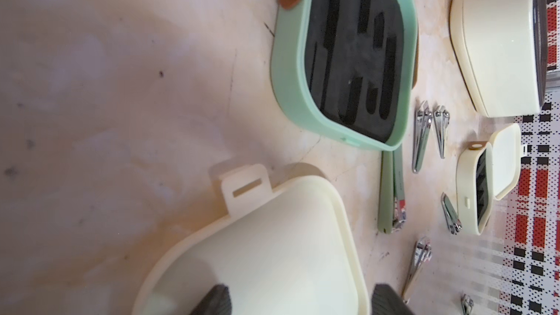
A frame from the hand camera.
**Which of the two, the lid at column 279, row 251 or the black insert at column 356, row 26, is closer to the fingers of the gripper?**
The lid.

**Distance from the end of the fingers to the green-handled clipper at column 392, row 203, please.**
0.113 m.

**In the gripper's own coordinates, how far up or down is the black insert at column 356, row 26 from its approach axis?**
Up by 0.086 m.

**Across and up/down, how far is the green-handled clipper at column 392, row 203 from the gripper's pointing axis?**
Right by 0.070 m, down by 0.022 m.

